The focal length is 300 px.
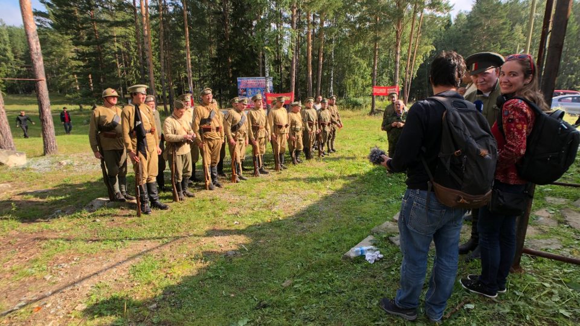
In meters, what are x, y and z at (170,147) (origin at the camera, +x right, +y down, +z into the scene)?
(-2.49, -0.33, 6.21)

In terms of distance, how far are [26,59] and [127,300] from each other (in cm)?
8579

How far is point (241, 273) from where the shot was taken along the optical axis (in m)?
3.78

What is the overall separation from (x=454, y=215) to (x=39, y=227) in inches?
250

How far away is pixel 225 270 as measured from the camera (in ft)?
12.6

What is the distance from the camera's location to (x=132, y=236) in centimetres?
480

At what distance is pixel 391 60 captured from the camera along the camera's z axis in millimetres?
39469

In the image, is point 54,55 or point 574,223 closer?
point 574,223

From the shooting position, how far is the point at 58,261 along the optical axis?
408 centimetres

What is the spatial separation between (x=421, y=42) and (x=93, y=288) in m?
35.5

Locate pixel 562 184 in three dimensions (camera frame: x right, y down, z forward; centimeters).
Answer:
(251, 20, 274)

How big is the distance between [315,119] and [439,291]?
321 inches

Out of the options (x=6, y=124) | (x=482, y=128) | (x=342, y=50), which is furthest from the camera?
(x=342, y=50)

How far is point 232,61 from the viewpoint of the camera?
27.0m

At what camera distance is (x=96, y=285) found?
11.7 feet

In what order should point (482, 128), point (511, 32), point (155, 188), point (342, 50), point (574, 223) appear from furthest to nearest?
point (511, 32), point (342, 50), point (155, 188), point (574, 223), point (482, 128)

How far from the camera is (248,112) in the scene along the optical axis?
27.2ft

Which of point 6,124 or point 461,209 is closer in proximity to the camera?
point 461,209

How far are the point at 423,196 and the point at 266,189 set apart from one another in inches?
210

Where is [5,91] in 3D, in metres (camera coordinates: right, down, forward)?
(-56.86, -14.32, 59.66)

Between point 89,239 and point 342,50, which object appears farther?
point 342,50

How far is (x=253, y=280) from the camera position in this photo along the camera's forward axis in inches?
142

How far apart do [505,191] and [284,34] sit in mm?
16122
